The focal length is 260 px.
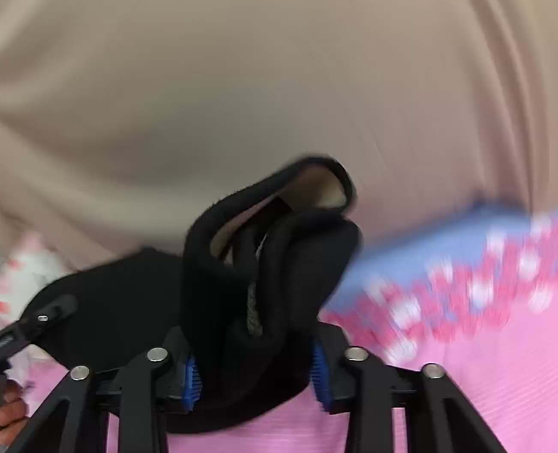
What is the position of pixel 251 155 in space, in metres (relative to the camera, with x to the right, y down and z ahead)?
(-0.028, -0.074, 0.268)

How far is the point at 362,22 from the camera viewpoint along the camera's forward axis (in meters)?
0.170

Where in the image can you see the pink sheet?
(518, 371)

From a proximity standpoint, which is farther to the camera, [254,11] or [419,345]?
[419,345]

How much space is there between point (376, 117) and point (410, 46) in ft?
0.281

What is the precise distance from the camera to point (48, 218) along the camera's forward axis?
0.449m

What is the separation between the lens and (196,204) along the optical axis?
1.020 feet

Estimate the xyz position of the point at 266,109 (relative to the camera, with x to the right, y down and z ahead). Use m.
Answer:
(-0.010, -0.113, 0.238)

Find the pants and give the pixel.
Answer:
(271,276)

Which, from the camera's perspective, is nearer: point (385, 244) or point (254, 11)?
point (254, 11)

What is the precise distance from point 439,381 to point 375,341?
0.245 m

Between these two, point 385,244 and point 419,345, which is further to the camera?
point 385,244

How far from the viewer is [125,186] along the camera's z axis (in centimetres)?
31.2

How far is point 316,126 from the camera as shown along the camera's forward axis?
245 mm

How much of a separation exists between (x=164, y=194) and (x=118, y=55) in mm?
183

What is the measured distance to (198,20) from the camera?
0.573ft

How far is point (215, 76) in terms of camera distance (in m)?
0.217

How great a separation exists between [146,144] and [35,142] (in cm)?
26.6

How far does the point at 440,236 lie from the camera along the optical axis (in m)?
0.349
